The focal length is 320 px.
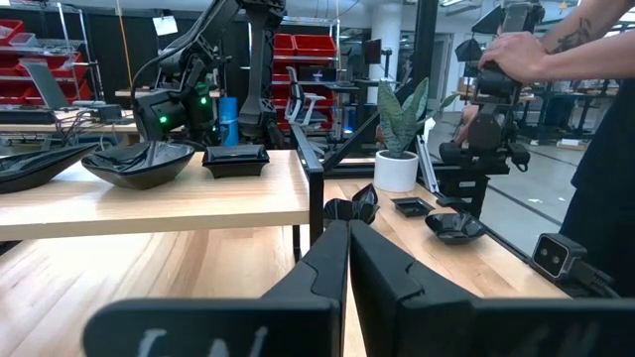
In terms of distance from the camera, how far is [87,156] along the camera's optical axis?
28.7cm

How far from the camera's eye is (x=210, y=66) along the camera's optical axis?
57.1cm

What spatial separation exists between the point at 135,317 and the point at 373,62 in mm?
3697

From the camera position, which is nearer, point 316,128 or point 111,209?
point 111,209

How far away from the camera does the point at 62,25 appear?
11.546 ft

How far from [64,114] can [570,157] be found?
521.8 centimetres

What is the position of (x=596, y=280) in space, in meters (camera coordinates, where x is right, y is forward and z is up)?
(0.325, 0.374, -0.115)

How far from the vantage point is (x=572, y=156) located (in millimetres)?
4138

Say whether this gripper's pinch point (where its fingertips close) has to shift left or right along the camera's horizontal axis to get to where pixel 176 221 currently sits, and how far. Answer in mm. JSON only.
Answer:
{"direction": "left", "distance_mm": 115}

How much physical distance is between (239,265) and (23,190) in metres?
0.25

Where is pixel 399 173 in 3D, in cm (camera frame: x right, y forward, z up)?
(16.7, 68.0, 1.9)

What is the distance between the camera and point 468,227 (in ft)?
1.65

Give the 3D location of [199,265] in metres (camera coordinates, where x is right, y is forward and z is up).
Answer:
(-0.166, 0.441, -0.115)

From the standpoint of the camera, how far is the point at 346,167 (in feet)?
2.60

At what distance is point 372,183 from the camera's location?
29.39 inches

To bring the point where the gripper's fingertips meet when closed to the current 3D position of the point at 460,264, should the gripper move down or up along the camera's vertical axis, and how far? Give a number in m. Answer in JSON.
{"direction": "down", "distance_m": 0.096}

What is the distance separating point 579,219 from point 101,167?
0.58 metres

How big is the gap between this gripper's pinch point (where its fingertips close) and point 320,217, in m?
0.13

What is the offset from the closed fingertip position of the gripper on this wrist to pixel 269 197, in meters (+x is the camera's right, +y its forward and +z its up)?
(-0.053, 0.159, 0.006)

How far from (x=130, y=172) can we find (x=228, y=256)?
0.24 metres

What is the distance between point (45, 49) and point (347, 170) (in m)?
4.33

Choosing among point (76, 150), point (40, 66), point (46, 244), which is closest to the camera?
point (76, 150)

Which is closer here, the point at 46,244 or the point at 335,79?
the point at 46,244

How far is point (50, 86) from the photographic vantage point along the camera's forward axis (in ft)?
8.58

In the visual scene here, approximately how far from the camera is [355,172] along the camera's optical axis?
778 mm

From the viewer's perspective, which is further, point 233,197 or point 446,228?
point 446,228

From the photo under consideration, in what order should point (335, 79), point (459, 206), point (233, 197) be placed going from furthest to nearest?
1. point (335, 79)
2. point (459, 206)
3. point (233, 197)
